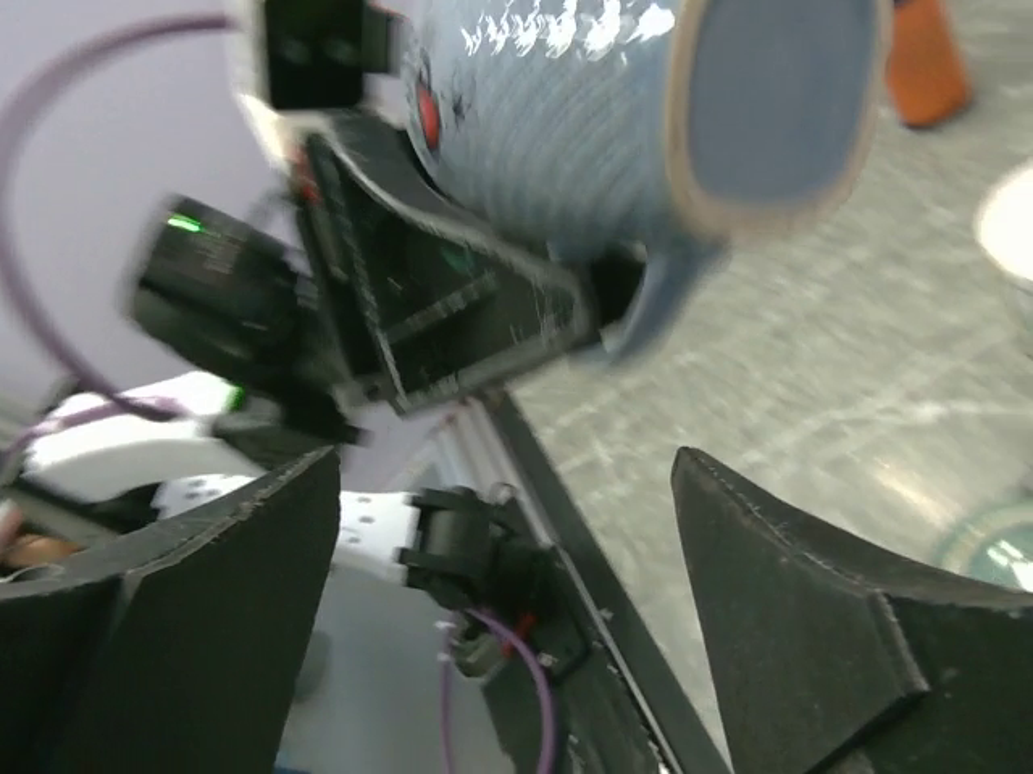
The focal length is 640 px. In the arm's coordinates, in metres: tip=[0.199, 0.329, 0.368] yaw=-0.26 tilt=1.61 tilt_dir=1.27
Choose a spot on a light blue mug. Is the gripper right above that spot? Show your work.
Light blue mug: pixel (669, 128)
Spot straight below the gripper: (947, 752)
Gap right in the picture ≈ 0.072 m (measured in the arm's xy plane; from this camera angle, the point appears left of the landing spot)
Gap up in the picture ≈ 0.001 m
Picture right, in the arm's axes = (cos(yaw), sin(yaw)) = (cos(-0.26), sin(-0.26)) = (0.966, -0.257)
Picture up, in the arm's axes = (-sin(yaw), cos(yaw)) = (0.257, 0.966)
Move = gap right × picture right + gap up × picture up = 0.072 × (0.966, -0.257) + 0.001 × (0.257, 0.966) = (0.070, -0.018) m
Goal = tip + move = (0.199, 0.329) + (0.070, -0.018) = (0.269, 0.311) m
Distance to move = √(0.070² + (-0.018)²) = 0.072 m
Lined up (within 0.02 m)? 0.072 ≥ 0.02, so no
